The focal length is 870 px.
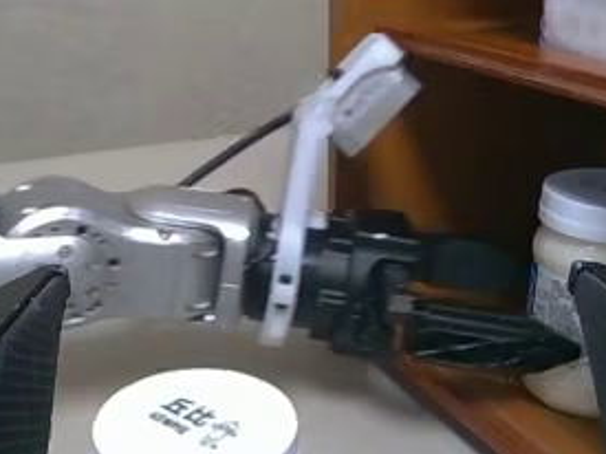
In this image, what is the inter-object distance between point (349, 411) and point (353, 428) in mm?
14

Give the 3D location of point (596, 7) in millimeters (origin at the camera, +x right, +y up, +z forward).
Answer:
(108, 82, 331)

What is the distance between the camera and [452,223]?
1.504 ft

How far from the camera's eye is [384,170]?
0.43 m

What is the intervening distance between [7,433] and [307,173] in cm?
26.7

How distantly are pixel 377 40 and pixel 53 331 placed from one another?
0.843 feet

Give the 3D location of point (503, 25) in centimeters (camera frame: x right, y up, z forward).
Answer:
(9.1, 9.3, 40.7)

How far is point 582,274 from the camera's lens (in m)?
0.11

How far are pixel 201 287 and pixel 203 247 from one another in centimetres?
1.7

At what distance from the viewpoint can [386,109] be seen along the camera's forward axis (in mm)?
345

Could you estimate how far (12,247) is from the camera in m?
0.32

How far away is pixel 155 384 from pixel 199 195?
0.12m

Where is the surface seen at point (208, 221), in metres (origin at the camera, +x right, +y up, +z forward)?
(-0.039, 0.002, 0.349)

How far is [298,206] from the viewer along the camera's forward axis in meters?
0.34

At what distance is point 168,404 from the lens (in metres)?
0.25

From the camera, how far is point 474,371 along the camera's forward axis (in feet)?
1.29

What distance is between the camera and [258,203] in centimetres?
36.7
